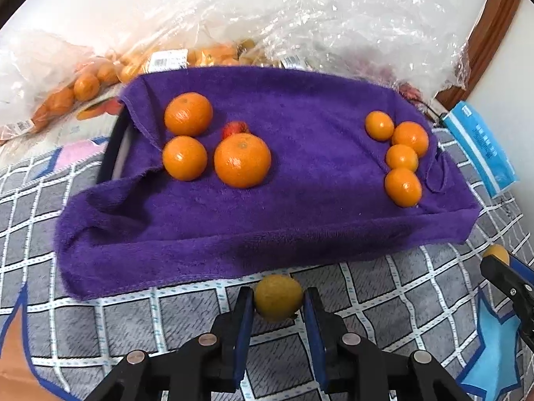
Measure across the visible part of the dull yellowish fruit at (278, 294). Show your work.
Real size ≈ 2.4 cm
Edge pixels: (277, 273), (281, 321)
Size in the image = √((281 - 277)² + (321 - 273)²) = 48 px
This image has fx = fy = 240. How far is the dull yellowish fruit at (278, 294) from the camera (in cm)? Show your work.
Distance = focal length · real size / size in the image = 240 · 2.4 / 48 = 12.0 cm
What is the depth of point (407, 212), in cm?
19.4
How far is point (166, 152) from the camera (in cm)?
14.6
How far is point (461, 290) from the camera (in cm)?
16.8
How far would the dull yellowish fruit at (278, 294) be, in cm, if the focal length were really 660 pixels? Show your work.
Distance = focal length · real size / size in the image = 660 · 2.4 / 48 = 33.0 cm
